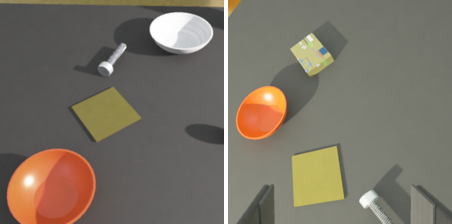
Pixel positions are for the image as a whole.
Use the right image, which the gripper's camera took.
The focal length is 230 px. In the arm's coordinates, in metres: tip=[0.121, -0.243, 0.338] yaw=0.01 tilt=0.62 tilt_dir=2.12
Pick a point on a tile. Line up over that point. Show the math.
Tile: at (317, 177)
Going straight down, the gripper lands at: (391, 221)
Error right in the image ≈ -0.127 m
Error up in the image ≈ 0.076 m
Image right, in the arm's axes = (cos(yaw), sin(yaw)) = (cos(0.01), sin(0.01)) = (1.000, 0.010)
Image up, in the arm's axes = (-sin(yaw), cos(yaw)) = (-0.010, 1.000)
Move = error right × image right + error up × image up = -0.127 × (1.000, 0.010) + 0.076 × (-0.010, 1.000) = (-0.128, 0.075) m
Target = tip + move = (0.121, -0.243) + (-0.128, 0.075) = (-0.007, -0.168) m
Distance to move = √((-0.128)² + 0.075²) = 0.148 m
Lined up already (within 0.02 m)? 0.148 ≥ 0.02, so no
